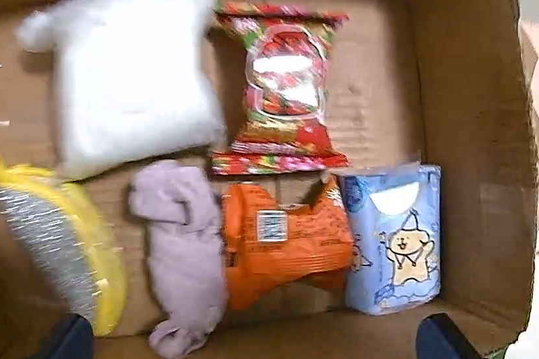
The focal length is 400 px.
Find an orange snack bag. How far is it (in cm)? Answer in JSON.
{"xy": [282, 242], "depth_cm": 21.0}
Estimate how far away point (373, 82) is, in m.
0.267
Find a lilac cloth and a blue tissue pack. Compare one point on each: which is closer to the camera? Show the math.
Lilac cloth: at (183, 251), depth ≈ 21.6 cm
Blue tissue pack: at (395, 238), depth ≈ 25.0 cm
Comparison: 21.6 < 25.0
Closer: lilac cloth
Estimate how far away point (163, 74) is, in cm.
19.0
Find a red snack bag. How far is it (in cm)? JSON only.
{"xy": [287, 95], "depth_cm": 22.1}
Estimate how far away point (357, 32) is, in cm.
26.2
